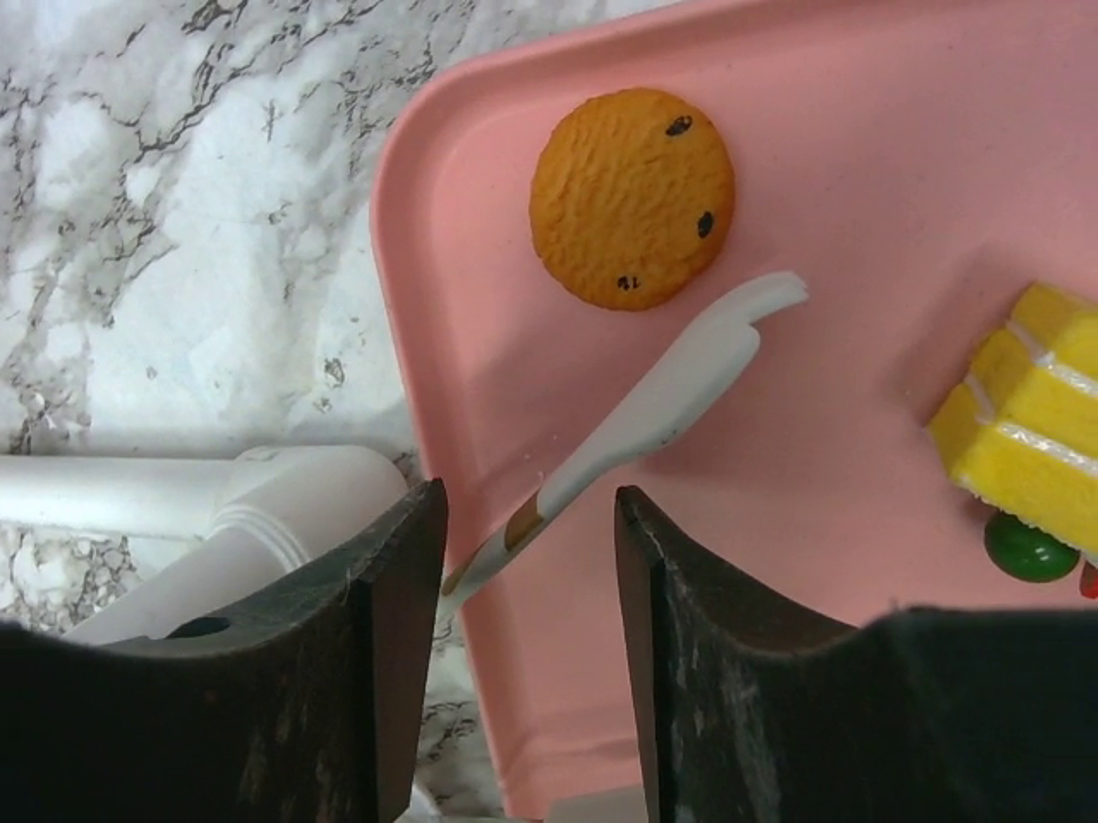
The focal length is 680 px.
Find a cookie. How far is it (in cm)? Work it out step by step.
Location: (633, 199)
Edges: (631, 88), (631, 311)
Size in pixels = 311 - 88 = 223 px
Real size ≈ 4.3 cm
Distance = focal length × real size / size in pixels = 680 × 4.3 / 223 = 13.1 cm
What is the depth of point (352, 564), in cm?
9.9
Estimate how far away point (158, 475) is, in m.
0.199
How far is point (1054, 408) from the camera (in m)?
0.100
